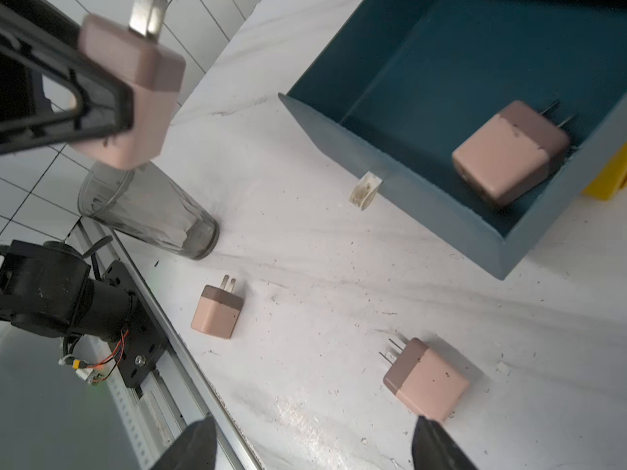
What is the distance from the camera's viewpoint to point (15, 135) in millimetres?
112

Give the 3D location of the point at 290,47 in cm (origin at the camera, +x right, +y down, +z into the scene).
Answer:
(-3.7, -28.1, 54.6)

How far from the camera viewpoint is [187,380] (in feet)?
1.187

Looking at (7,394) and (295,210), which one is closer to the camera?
(295,210)

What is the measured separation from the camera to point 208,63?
2.261ft

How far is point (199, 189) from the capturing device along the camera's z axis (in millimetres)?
504

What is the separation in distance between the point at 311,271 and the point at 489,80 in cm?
21.5

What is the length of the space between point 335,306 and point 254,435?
0.134 metres

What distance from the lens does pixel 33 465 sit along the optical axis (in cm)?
42.0

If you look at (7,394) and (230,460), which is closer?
(230,460)

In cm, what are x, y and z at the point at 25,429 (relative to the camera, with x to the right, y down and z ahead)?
(-41.8, 26.3, 46.1)

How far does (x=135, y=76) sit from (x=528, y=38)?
231 millimetres

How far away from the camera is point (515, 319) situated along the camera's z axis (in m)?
0.239

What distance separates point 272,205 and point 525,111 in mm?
285

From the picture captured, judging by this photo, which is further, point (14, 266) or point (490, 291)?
point (14, 266)

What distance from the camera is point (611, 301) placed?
0.712ft

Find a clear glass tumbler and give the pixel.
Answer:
(153, 213)

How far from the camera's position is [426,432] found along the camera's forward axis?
0.275 ft
